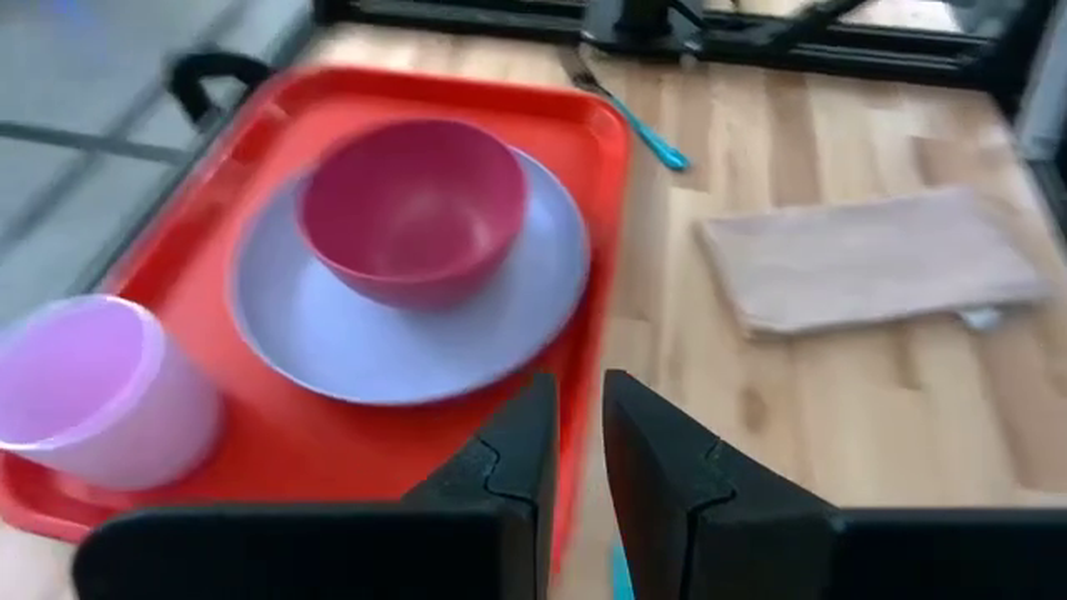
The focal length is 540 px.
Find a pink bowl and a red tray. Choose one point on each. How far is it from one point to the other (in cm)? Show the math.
Pink bowl: at (412, 202), depth ≈ 41.1 cm
Red tray: at (312, 449), depth ≈ 33.9 cm
Gap across the image ≈ 17.5 cm
Depth gap = 41.1 − 33.9 = 7.2 cm
Straight-line distance = √(gap across the image² + depth gap²) = √(17.5² + 7.2²) = 18.9 cm
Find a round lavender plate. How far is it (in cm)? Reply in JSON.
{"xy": [369, 352], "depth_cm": 37.1}
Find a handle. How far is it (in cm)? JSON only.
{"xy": [202, 65], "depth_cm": 51.8}
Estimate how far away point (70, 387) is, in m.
0.301
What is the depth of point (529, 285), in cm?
39.9
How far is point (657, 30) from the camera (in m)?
0.576
